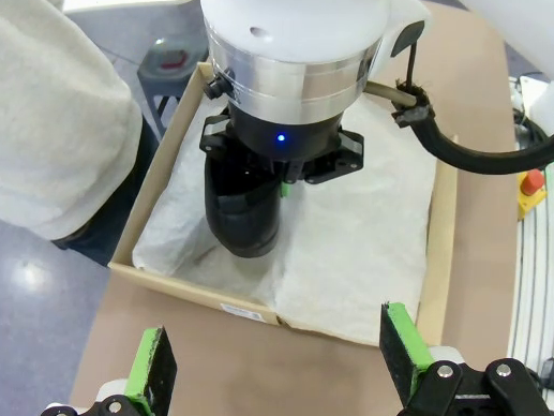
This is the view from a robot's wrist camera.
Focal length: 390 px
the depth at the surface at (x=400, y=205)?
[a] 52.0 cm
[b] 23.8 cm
a
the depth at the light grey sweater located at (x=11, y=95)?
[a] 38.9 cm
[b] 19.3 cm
a
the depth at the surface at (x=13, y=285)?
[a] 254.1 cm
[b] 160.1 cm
b
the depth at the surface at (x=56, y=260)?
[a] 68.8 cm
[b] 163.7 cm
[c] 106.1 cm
b
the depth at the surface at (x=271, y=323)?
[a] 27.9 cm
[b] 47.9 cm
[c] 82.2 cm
b
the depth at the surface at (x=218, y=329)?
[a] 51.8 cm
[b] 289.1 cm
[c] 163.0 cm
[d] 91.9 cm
a
